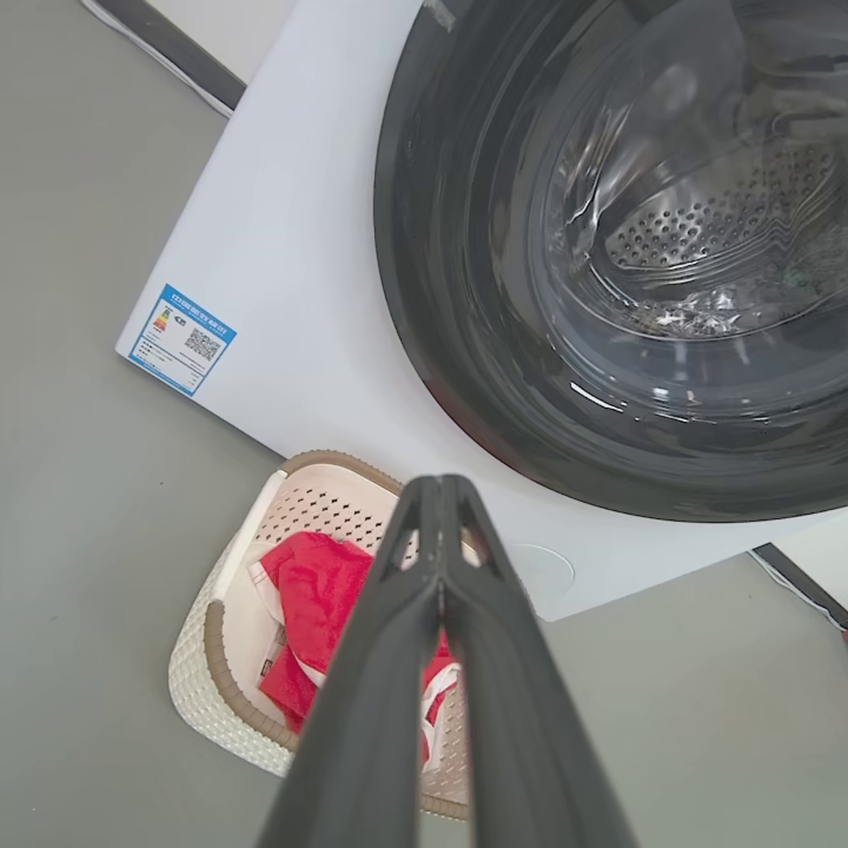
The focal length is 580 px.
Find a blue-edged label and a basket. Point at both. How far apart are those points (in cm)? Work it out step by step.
Blue-edged label: at (185, 337), depth ≈ 52.3 cm
Basket: at (326, 496), depth ≈ 53.3 cm
Offset across the image ≈ 19.3 cm
Depth offset = 53.3 − 52.3 = 1.0 cm
Total distance = √(offset across the image² + depth offset²) = √(19.3² + 1.0²) = 19.3 cm
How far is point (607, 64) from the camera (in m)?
0.33
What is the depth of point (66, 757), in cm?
39.7
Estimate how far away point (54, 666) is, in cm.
42.1
